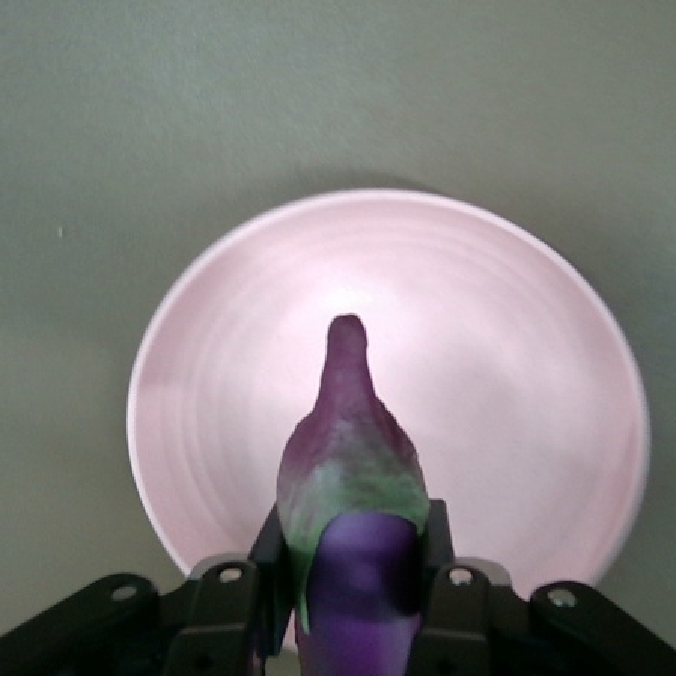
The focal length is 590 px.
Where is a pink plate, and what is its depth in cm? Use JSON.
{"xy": [503, 365], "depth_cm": 23.2}
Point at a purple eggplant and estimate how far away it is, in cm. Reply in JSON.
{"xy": [353, 499], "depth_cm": 12.4}
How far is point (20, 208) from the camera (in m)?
0.234
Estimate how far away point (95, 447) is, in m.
0.261
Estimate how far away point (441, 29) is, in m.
0.211
